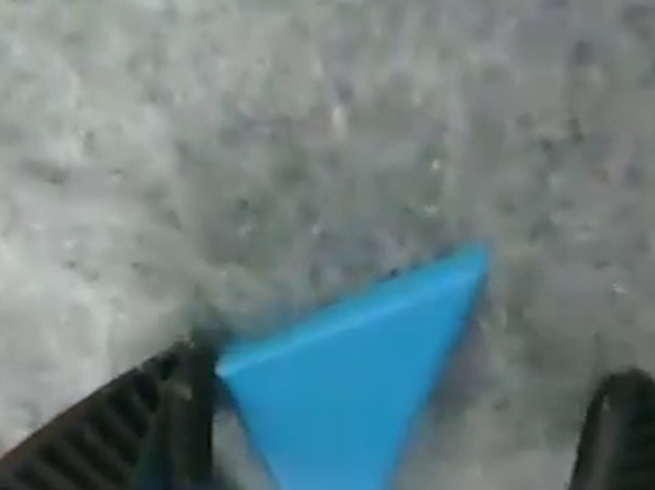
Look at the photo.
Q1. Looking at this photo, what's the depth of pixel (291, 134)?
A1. Close to 11.1 cm.

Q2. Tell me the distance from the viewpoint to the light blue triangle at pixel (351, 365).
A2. Looks like 11.5 cm.

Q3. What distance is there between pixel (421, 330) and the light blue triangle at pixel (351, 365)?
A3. About 1.0 cm, straight-line.

